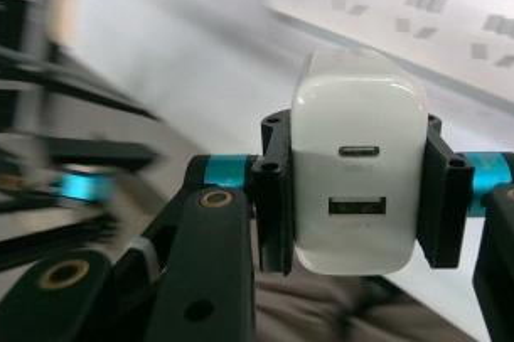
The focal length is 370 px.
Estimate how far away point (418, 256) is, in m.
0.226
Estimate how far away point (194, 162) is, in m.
0.093
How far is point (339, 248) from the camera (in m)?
0.101
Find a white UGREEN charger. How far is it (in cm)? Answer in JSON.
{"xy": [359, 113], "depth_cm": 9.0}
